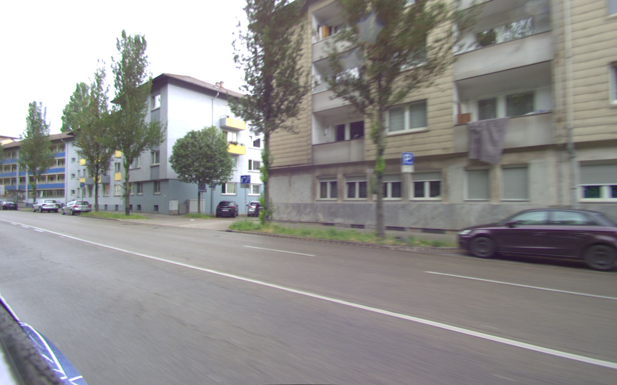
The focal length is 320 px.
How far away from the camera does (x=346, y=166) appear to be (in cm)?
1725

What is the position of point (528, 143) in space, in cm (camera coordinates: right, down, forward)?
(851, -177, 1212)

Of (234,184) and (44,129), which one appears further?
(44,129)

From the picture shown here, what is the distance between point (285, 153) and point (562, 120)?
44.5 feet

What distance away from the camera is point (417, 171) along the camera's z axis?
590 inches

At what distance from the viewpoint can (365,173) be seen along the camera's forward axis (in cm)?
1672

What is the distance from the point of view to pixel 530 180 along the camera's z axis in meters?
12.2

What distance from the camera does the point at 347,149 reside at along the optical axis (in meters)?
16.9

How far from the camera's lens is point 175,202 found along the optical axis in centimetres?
2972

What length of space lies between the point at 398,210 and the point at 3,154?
8854 centimetres

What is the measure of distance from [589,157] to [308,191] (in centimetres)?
1242

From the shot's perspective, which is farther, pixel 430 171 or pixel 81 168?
pixel 81 168

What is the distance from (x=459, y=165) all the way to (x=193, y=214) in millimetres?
21048

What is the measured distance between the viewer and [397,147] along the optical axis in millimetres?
15084

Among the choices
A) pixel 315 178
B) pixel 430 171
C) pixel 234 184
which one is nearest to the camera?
pixel 430 171

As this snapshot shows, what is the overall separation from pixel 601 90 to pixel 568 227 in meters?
6.03

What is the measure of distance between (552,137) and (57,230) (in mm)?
19688

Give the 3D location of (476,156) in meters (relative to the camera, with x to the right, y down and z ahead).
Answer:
(7.14, -1.41, 13.23)

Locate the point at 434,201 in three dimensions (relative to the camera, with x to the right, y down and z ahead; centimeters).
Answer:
(582, 42, 1428)

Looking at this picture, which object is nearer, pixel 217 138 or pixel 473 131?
pixel 473 131

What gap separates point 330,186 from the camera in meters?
18.3

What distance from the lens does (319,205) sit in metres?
18.4

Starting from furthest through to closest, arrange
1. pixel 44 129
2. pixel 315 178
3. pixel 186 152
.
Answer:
pixel 44 129
pixel 186 152
pixel 315 178
